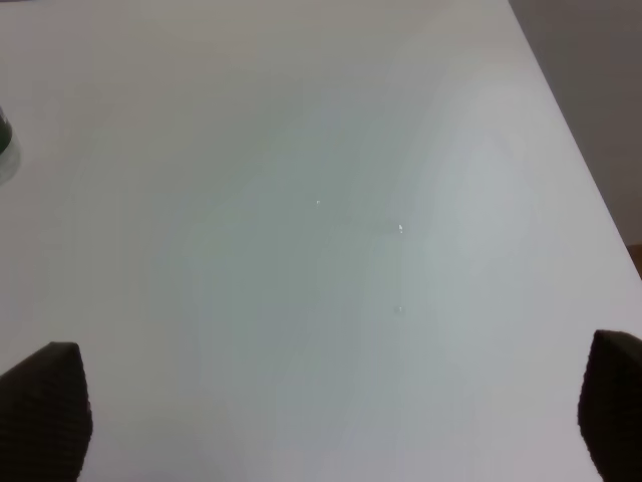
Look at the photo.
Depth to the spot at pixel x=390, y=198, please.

Somewhere near 44.5cm.

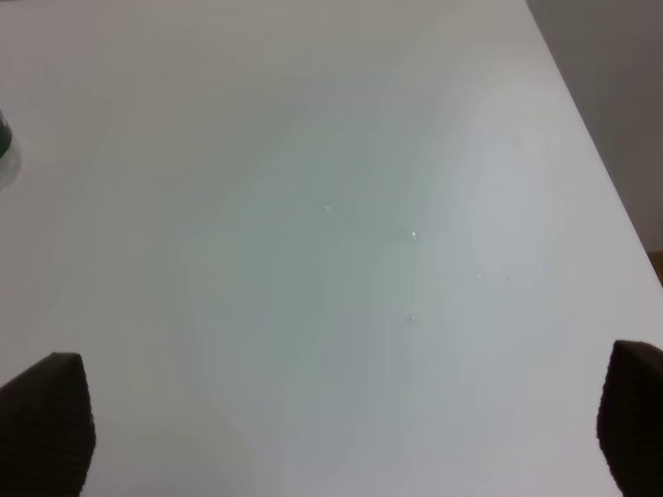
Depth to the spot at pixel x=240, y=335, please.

Somewhere near 36.9cm.

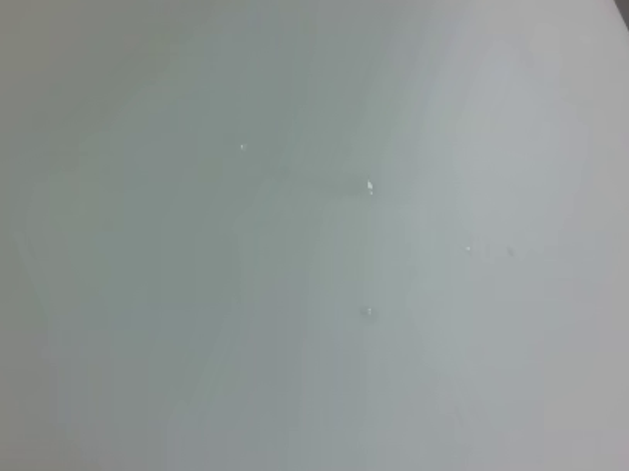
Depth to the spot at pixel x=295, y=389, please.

Somewhere near 36.2cm.

